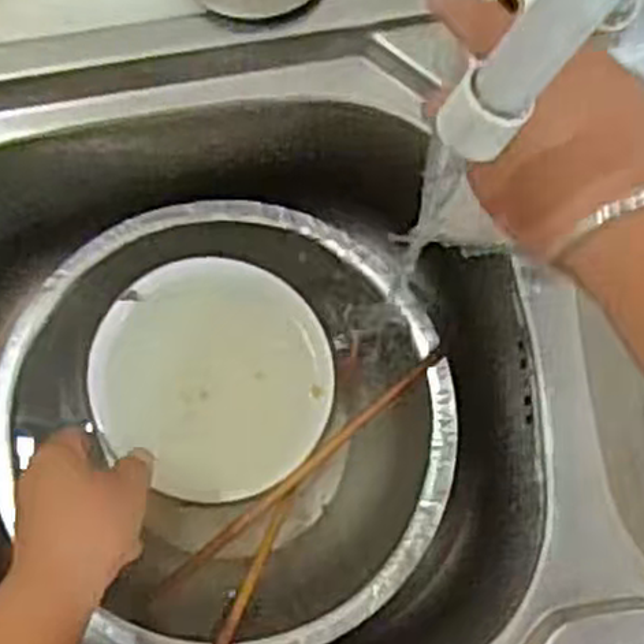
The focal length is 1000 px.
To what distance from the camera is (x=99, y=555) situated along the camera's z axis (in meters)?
0.466

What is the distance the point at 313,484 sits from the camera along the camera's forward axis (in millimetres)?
651

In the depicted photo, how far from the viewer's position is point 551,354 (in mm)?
532

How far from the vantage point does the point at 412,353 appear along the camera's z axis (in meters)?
0.623

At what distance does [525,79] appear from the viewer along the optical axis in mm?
297

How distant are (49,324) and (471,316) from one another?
25.7 centimetres

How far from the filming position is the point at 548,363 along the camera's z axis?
20.93 inches

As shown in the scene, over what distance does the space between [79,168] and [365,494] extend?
268mm

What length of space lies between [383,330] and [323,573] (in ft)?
0.532

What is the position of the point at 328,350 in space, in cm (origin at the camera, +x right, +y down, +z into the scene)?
(0.4, 1.9, 61.5)

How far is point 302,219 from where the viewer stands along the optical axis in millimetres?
630

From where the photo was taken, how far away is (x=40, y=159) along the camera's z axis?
22.77 inches

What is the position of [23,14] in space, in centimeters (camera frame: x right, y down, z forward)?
(-15.8, -15.9, 54.6)

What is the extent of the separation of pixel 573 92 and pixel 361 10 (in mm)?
182

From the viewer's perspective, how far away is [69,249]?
61.9cm

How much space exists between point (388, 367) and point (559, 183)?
0.260 m

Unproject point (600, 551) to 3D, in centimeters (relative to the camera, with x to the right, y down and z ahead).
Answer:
(14.4, 12.0, 51.1)

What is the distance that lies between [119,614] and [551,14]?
437mm
